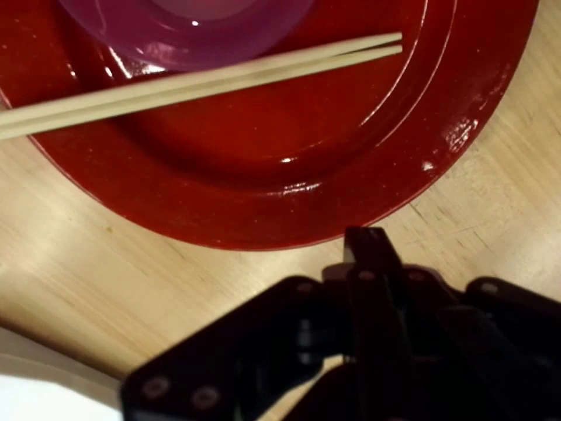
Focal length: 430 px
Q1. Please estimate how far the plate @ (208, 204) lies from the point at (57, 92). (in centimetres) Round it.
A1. 9 centimetres

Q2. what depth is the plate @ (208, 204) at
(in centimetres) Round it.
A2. 23 centimetres

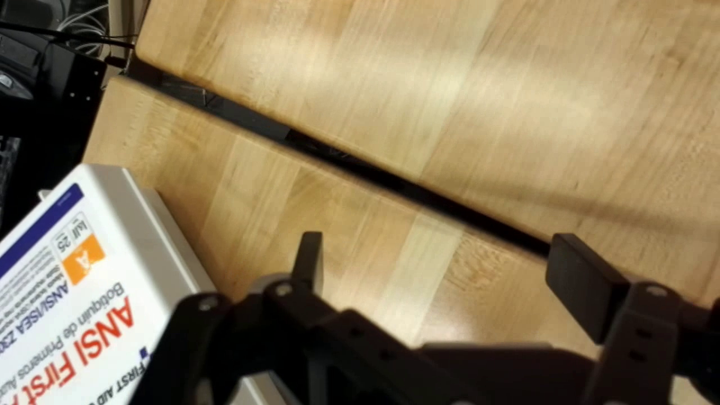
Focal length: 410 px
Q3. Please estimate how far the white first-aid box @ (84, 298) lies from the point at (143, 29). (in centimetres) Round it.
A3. 21 centimetres

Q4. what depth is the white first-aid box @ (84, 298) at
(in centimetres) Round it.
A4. 23 centimetres

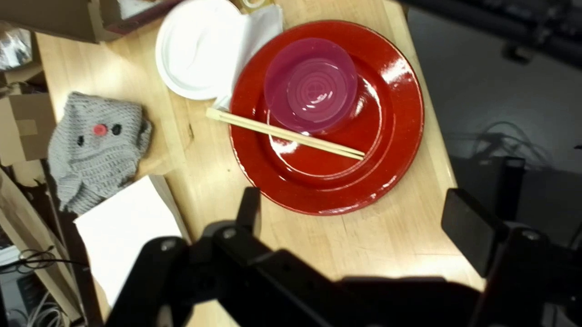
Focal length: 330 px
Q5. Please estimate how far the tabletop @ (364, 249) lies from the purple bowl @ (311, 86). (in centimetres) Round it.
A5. 23 centimetres

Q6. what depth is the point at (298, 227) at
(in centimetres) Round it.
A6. 48 centimetres

